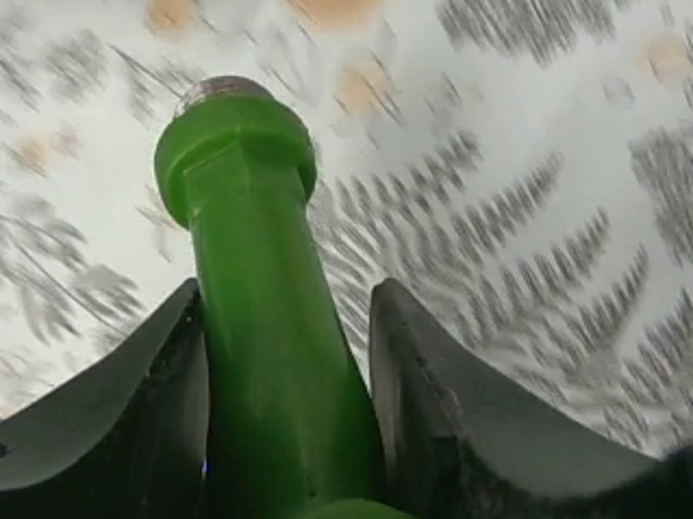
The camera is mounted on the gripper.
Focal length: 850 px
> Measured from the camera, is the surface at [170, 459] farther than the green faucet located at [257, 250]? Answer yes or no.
No.
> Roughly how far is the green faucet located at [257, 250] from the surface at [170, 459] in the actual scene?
33 mm.
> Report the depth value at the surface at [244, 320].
112 mm.
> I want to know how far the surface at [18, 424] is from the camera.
85 mm.
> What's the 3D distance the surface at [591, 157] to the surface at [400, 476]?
125 mm.
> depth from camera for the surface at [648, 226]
202 mm.
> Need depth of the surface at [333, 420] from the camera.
104 mm.
